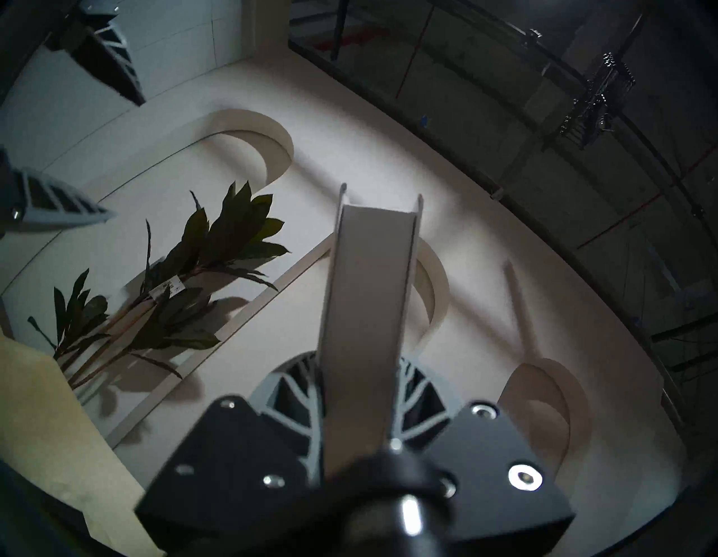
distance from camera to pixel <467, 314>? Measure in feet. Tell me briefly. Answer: I'd say 5.1 ft.
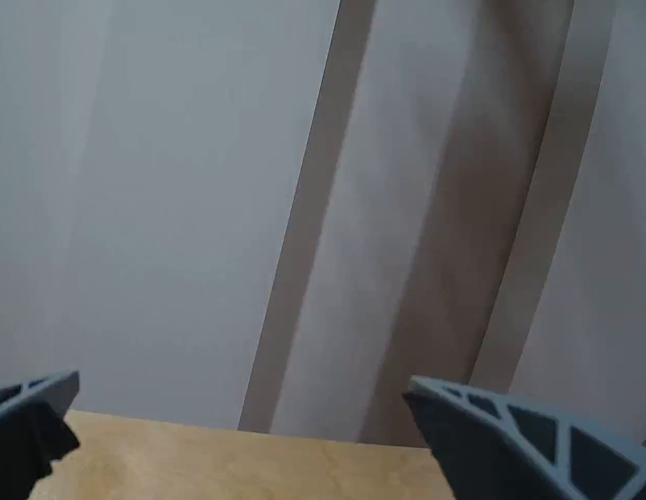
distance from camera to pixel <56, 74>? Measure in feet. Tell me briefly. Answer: I'd say 3.7 ft.
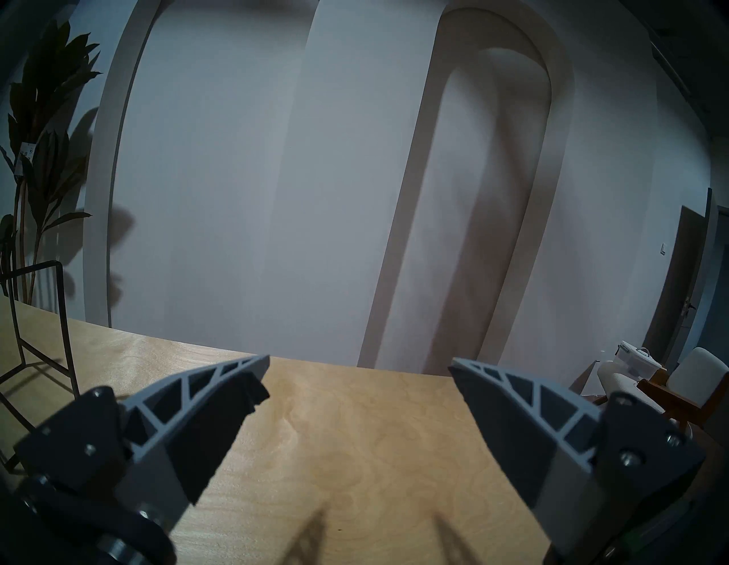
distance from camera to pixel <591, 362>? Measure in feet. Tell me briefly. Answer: I'd say 5.4 ft.
